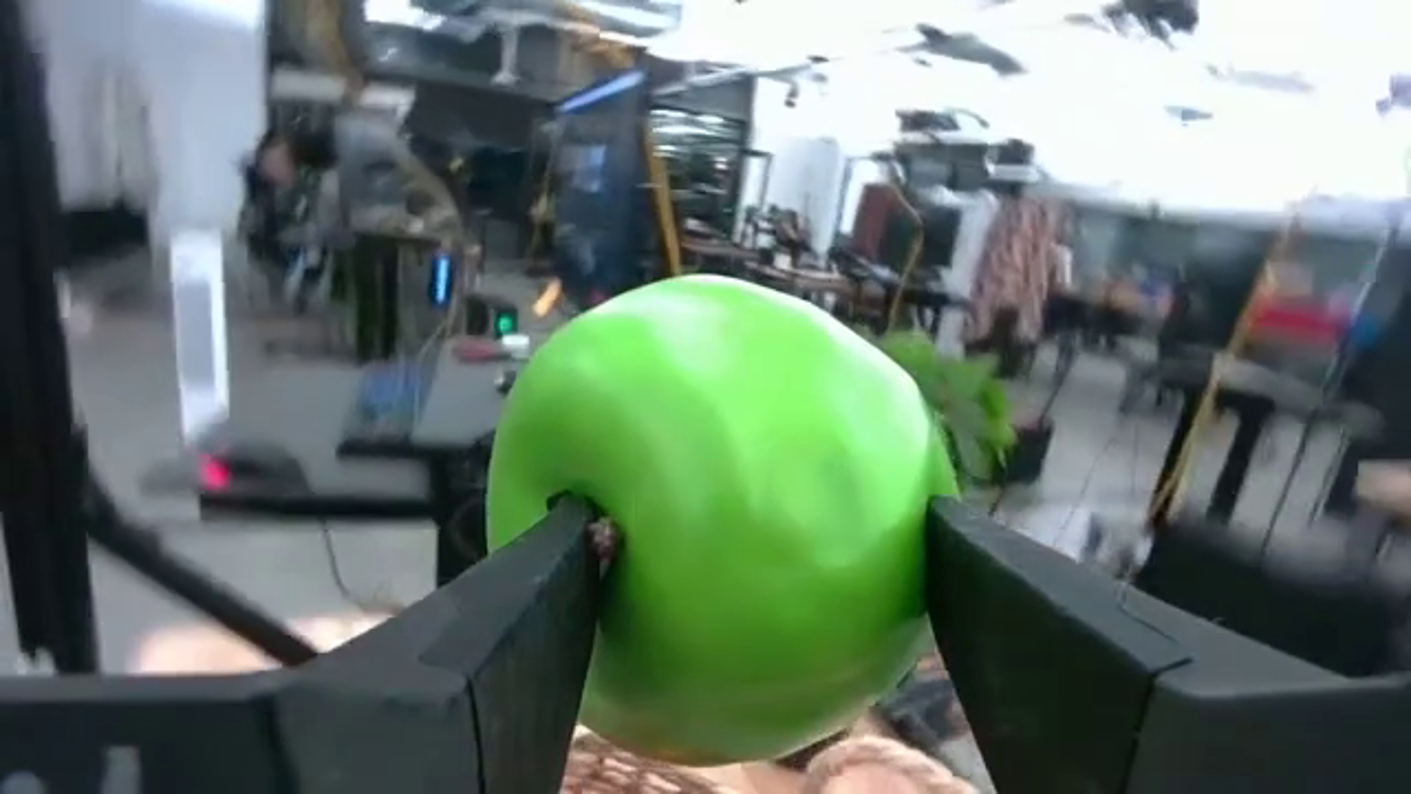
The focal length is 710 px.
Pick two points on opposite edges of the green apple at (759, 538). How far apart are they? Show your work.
Real size ≈ 7.1 cm
Endpoints: (495, 451), (924, 593)
Size in the image = sqrt((924 - 495)^2 + (593 - 451)^2) = 452 px
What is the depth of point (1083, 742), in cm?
6.8
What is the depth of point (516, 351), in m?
1.447
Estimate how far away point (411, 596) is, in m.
0.853
